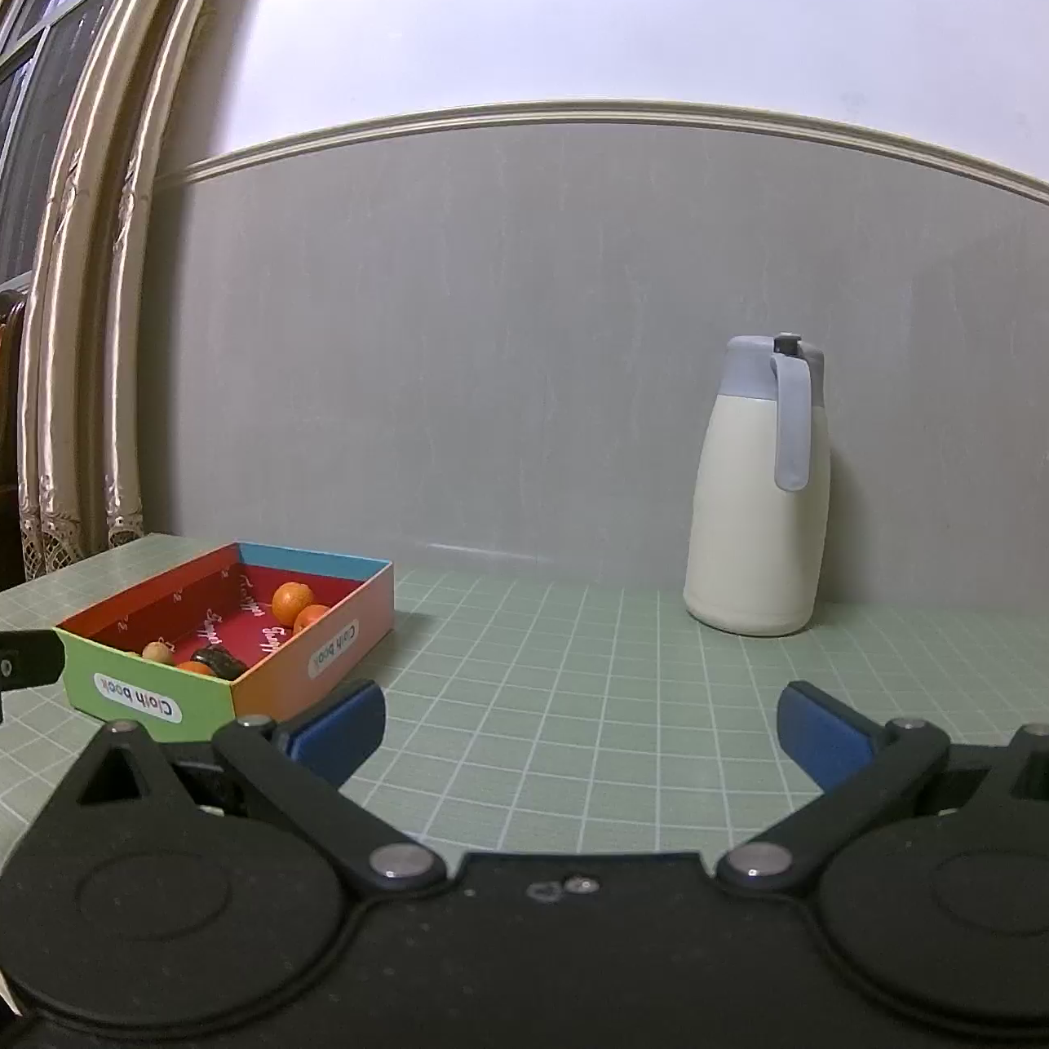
| the cream thermos jug at (763, 469) est. width | 0.118 m |
| depth of the cream thermos jug at (763, 469) | 0.485 m |
| the orange at (292, 598) z distance from camera | 0.441 m |
